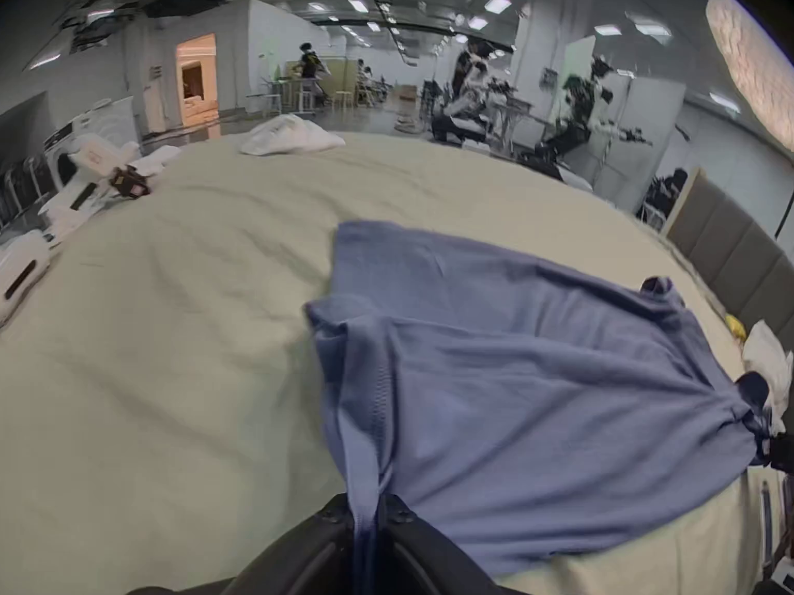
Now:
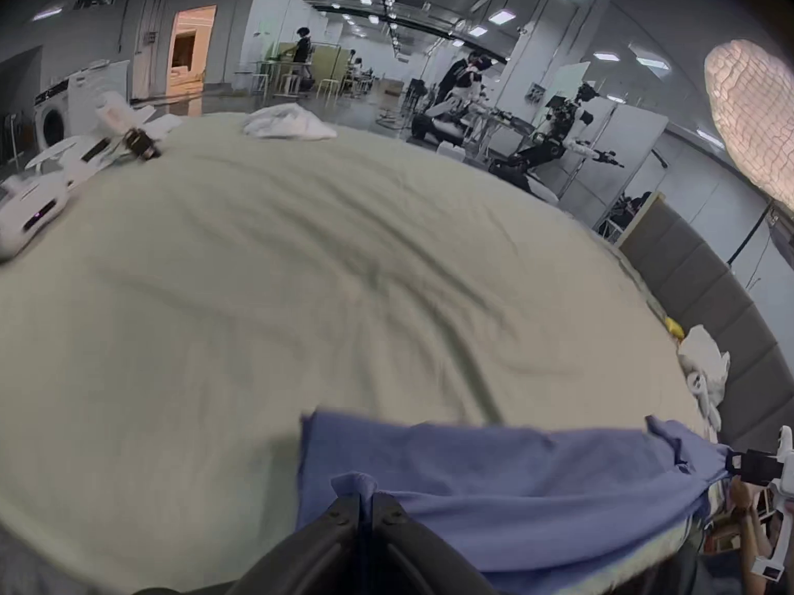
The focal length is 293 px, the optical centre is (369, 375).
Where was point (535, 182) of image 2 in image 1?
[566, 172]
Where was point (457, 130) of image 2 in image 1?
[478, 126]
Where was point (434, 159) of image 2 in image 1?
[455, 156]
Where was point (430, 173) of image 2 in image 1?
[451, 172]
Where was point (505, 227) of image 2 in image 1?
[551, 228]
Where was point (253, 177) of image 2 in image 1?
[240, 204]
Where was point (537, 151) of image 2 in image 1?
[563, 138]
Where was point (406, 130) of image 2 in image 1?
[426, 133]
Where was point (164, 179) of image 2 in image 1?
[147, 220]
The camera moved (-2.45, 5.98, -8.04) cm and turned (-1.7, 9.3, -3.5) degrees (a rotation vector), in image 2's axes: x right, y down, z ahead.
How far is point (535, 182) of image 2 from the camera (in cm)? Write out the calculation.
In image 1: (566, 172)
Lens distortion: too large to triangulate
Depth by eye ≈ 196.9 cm
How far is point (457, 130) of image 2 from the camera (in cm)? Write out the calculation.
In image 1: (478, 126)
Lens distortion: too large to triangulate
Depth by eye ≈ 278.5 cm
